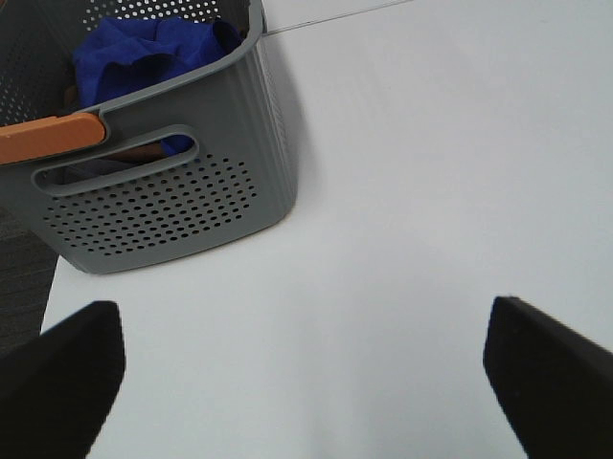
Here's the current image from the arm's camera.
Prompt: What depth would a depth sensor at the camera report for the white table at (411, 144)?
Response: 50.5 cm

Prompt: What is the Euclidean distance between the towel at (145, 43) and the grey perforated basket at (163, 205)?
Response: 24.4 cm

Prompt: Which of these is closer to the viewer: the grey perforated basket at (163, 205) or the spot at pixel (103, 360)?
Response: the spot at pixel (103, 360)

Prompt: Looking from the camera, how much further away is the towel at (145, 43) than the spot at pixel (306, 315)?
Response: 13.7 cm

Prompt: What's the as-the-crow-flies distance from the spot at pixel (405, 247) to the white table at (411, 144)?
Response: 13.3 cm

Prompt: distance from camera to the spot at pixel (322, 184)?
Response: 49.1 cm

